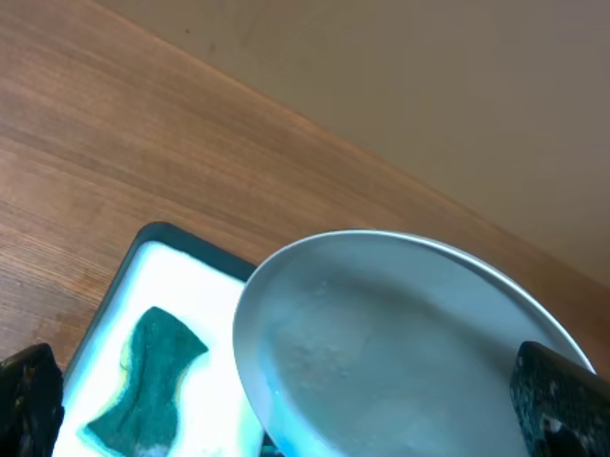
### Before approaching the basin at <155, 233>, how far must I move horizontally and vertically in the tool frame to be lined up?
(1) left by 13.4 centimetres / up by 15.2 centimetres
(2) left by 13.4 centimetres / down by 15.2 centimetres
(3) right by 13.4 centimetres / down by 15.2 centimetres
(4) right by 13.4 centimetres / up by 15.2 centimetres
2

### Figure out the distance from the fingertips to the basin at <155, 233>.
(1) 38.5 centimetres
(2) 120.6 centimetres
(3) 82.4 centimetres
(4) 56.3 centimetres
1

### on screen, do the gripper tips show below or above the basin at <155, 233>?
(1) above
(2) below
2

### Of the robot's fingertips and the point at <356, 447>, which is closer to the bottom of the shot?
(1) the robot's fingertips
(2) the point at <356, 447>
2

